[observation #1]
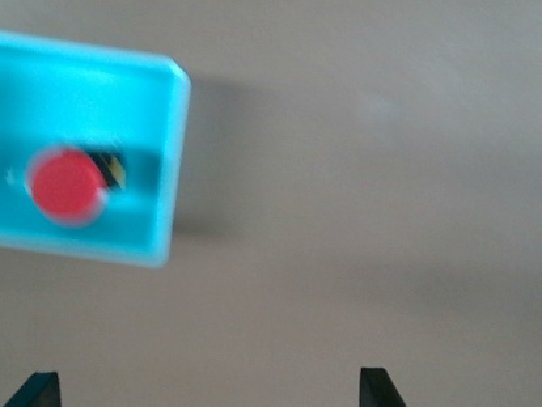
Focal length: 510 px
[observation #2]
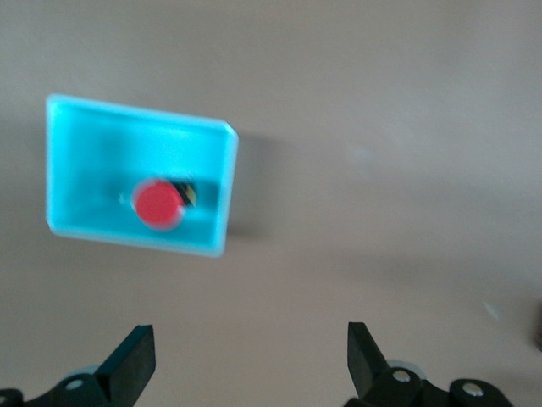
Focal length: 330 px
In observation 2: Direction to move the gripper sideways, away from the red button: right.
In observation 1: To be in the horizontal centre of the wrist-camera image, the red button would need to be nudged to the right.
